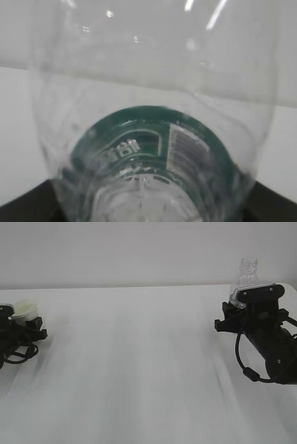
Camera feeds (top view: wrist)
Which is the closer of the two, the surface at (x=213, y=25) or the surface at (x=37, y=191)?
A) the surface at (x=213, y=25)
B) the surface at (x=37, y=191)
B) the surface at (x=37, y=191)
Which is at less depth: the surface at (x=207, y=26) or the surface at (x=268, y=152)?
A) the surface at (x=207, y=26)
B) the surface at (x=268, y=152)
B) the surface at (x=268, y=152)
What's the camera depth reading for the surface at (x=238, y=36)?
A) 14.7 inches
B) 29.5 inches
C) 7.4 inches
A) 14.7 inches
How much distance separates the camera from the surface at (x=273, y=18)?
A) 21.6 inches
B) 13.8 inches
B) 13.8 inches
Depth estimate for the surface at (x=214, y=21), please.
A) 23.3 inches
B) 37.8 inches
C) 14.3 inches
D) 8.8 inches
C) 14.3 inches
